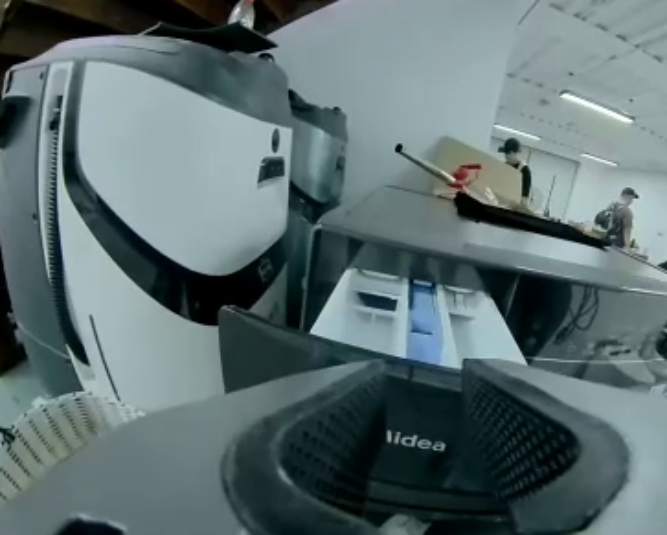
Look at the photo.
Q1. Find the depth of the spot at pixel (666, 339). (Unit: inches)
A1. ~7.3in

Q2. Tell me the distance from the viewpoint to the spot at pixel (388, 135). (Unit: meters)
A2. ~1.469m

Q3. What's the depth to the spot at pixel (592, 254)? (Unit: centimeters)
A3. ~31.9cm

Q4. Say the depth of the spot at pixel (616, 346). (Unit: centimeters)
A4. ~21.2cm

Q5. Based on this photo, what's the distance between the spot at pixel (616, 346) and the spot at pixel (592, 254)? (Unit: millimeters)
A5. ~185mm

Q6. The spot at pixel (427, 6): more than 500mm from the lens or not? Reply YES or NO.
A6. YES

